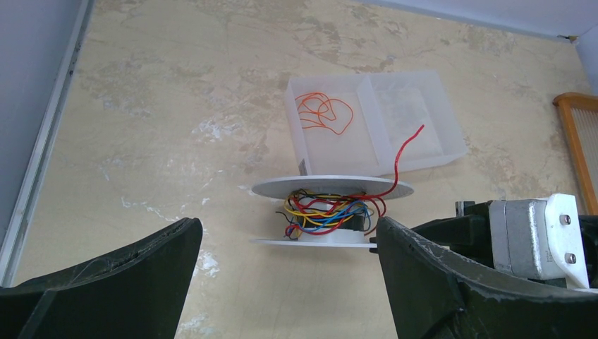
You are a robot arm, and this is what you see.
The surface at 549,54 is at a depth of 75.0 cm.
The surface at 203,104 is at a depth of 50.2 cm.
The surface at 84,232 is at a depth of 40.4 cm.
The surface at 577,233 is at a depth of 15.8 cm.
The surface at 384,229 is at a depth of 13.3 cm.
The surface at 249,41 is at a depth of 56.3 cm.
